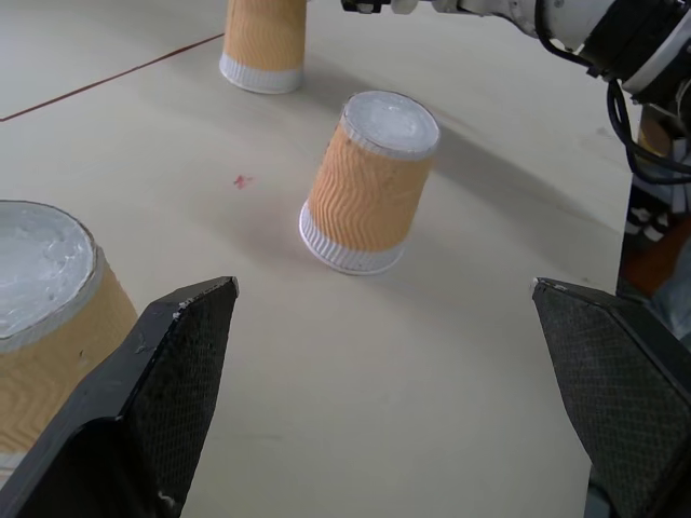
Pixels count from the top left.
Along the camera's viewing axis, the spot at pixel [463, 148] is 37cm out.
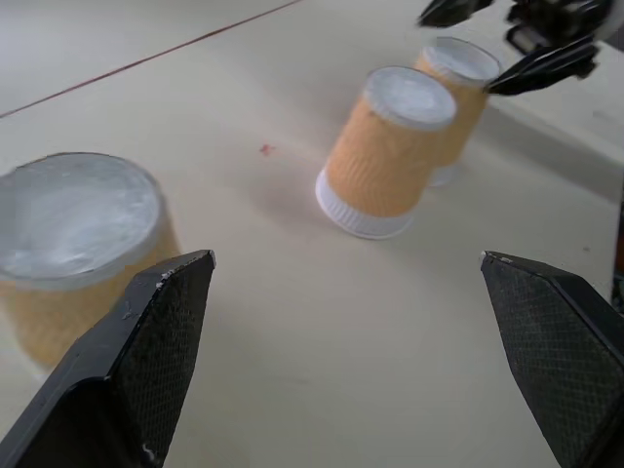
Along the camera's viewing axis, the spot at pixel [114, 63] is 30cm out.
